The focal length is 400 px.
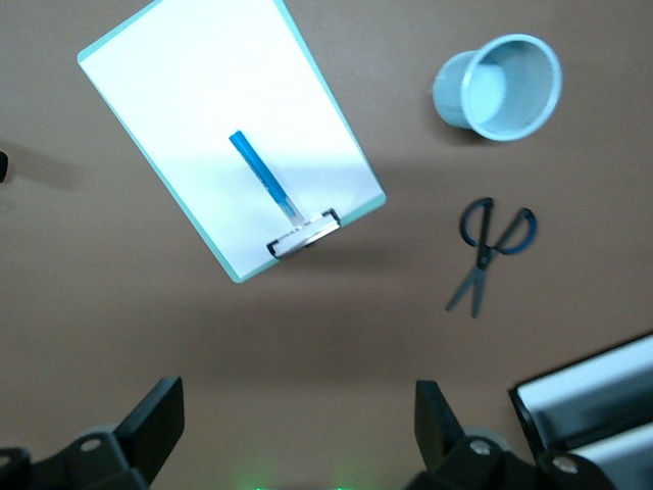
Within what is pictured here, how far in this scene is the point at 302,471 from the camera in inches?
24.47

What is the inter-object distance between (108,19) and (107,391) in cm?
47.9

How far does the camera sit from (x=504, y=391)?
1.906 ft

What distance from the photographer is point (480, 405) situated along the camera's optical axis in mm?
589

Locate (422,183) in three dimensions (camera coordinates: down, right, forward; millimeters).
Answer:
(-77, 113, 477)

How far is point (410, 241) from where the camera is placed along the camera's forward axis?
501 millimetres

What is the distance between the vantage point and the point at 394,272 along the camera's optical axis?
1.686 ft

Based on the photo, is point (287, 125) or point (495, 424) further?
point (495, 424)

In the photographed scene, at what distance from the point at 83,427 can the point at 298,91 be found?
1.871 ft

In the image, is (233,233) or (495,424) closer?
(233,233)

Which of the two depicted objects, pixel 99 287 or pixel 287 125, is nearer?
pixel 287 125

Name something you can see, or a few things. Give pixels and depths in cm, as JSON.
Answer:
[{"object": "scissors", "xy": [485, 256], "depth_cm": 50.8}]

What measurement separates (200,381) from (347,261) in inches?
10.82

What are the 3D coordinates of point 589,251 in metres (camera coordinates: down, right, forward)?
(0.006, 0.340, 0.512)

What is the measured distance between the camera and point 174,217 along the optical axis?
1.582 ft

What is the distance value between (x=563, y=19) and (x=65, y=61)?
21.29 inches

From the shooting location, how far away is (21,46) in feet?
1.370

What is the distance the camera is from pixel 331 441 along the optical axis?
60.3 cm
